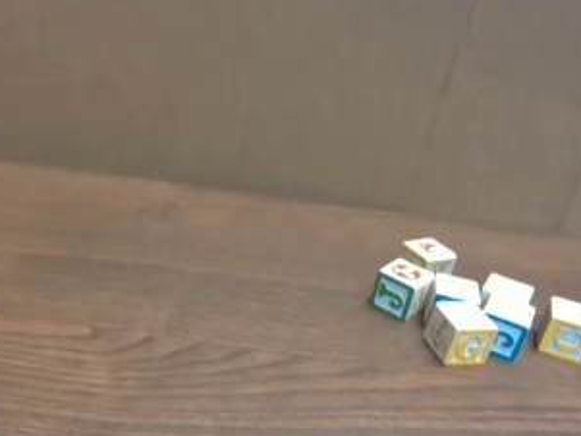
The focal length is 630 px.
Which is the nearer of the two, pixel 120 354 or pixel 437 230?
pixel 120 354

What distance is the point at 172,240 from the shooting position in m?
0.51

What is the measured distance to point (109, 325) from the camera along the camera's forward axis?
0.39 m

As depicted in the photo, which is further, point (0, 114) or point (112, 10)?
point (0, 114)

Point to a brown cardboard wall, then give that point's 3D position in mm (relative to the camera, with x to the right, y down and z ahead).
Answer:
(153,35), at (-127, -167, 576)

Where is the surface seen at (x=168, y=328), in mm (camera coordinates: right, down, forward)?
(-80, 73, 402)

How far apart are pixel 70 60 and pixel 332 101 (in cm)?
25.1

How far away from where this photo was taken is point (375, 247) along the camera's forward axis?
0.56 m

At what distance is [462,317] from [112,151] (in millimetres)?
375

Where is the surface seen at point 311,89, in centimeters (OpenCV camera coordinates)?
(1.7, -11.7, 59.9)

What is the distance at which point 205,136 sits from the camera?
24.28 inches

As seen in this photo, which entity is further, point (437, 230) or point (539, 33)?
point (437, 230)

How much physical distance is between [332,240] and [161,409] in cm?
26.8

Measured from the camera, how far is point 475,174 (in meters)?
0.64

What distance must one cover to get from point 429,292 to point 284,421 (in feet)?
0.55

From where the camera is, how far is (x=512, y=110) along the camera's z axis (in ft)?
2.01

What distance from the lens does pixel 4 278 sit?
418 millimetres

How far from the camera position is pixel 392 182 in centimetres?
64.0
